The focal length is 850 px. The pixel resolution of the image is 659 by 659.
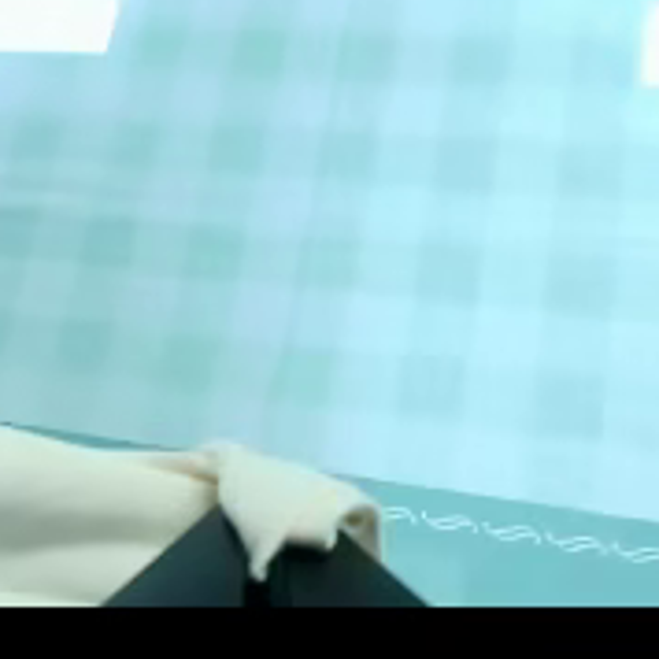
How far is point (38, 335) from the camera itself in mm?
584

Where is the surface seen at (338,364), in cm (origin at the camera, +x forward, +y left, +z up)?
(55.4, -0.6, -2.3)

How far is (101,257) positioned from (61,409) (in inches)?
4.39

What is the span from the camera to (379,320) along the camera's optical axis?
0.56 metres

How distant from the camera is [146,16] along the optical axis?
2.132ft

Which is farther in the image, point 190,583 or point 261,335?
point 261,335

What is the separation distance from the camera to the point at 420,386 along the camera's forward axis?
0.54m

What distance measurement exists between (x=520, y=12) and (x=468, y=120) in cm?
8.9

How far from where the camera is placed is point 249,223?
588 mm

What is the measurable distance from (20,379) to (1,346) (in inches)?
1.16

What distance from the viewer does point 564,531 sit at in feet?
1.67

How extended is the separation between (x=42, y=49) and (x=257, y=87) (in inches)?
7.10

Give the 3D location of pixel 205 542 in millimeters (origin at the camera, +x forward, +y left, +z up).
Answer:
(155, 23, -39)

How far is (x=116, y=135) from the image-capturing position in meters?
0.63

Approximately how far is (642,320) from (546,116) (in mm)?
153

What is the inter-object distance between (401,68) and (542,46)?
0.312ft

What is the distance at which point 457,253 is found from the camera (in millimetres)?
565

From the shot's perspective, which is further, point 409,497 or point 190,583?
point 409,497

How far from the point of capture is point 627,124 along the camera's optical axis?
22.79 inches

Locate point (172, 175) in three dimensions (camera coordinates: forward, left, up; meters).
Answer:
(0.606, 0.113, 0.111)
